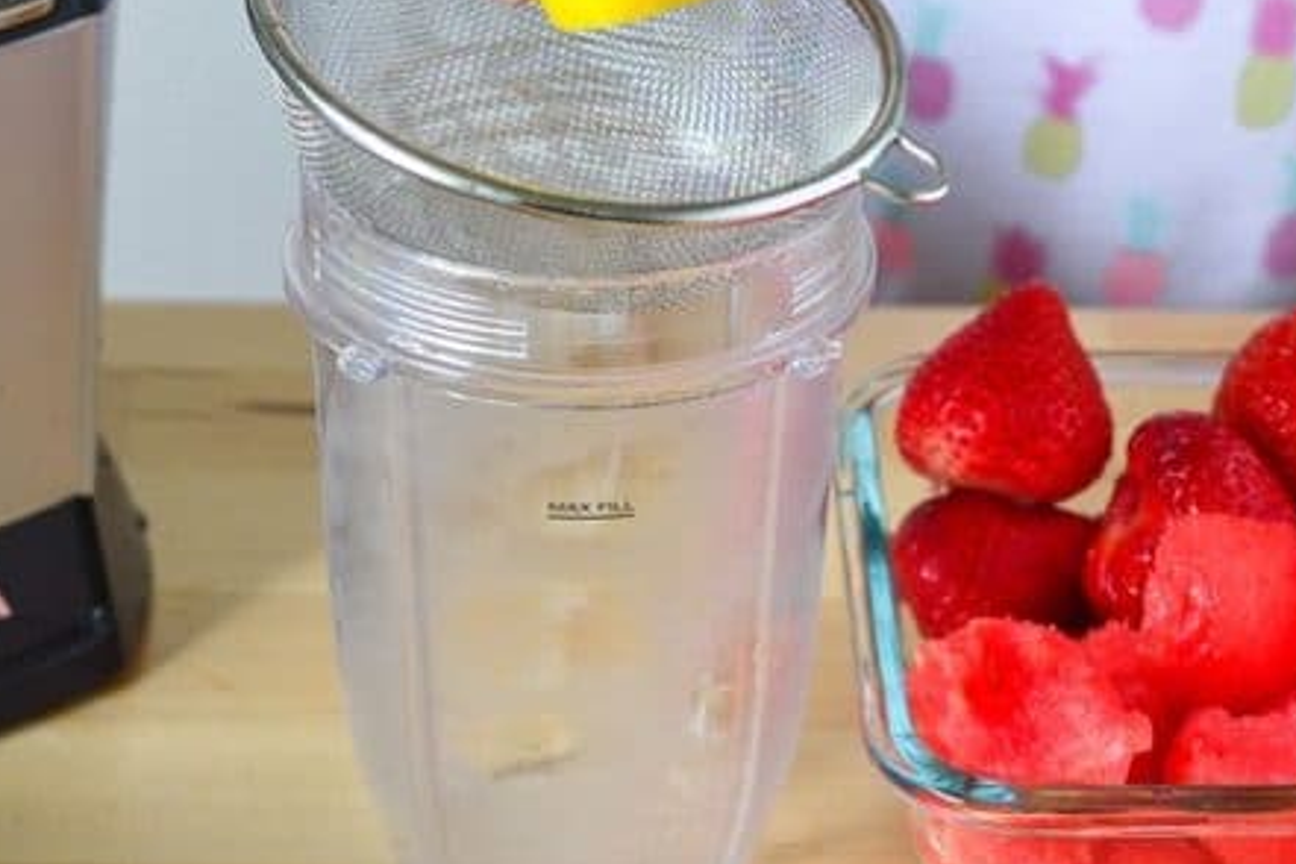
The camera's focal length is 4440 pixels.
> Guess how far the strainer rim at <539, 198> is from the lens.
A: 0.756 m B: 0.519 m
A
> the strawberry at <1009, 404> how wide
A: 0.086 m B: 0.041 m
B
> Any idea how far the strainer rim at <539, 198> is from the strainer mesh at <556, 86>?
A: 0.071 m B: 0.101 m
B
> depth of the strawberry at <1009, 404>
A: 0.124 m B: 0.239 m C: 0.462 m D: 0.890 m
D
> Let me know the depth of the strainer mesh at <556, 86>.
A: 0.131 m B: 0.245 m C: 0.457 m D: 0.855 m
D
